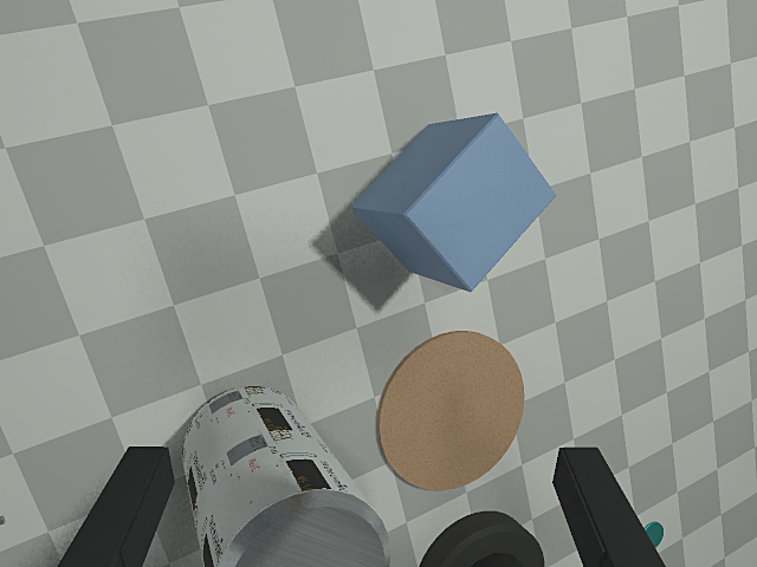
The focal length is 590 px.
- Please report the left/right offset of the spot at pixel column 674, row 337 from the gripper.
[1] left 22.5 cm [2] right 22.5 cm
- 2
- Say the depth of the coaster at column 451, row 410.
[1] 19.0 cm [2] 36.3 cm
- 2
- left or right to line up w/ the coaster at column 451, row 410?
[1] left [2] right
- 2
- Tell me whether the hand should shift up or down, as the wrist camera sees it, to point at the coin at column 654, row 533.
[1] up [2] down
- 2
